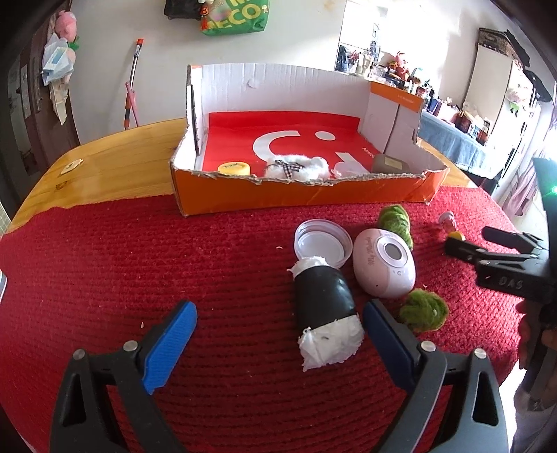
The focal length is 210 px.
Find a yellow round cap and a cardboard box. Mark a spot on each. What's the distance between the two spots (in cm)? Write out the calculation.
Yellow round cap: pixel (240, 169), depth: about 17.8 cm
Cardboard box: pixel (387, 112), depth: about 24.8 cm
Difference across the image: about 23.6 cm
Depth difference = 24.8 - 17.8 = 7.0 cm
Straight-line distance = sqrt(difference across the image^2 + depth difference^2) = sqrt(23.6^2 + 7.0^2) = 24.6 cm
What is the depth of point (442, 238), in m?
0.17
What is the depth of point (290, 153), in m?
0.25
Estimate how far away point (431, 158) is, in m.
0.19
